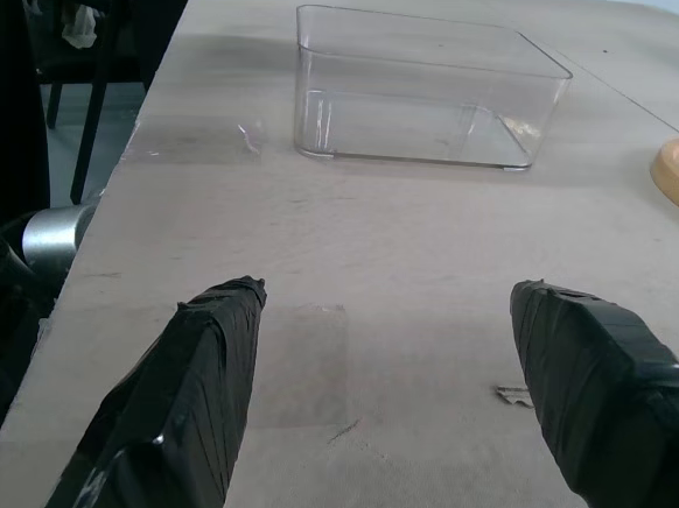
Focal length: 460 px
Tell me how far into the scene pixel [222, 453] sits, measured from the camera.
2.8 inches
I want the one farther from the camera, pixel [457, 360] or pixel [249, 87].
Pixel [249, 87]
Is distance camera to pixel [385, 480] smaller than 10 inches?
Yep
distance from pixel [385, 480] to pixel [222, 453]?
2.5 inches
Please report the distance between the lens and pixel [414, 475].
4.7 inches
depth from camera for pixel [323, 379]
5.5 inches
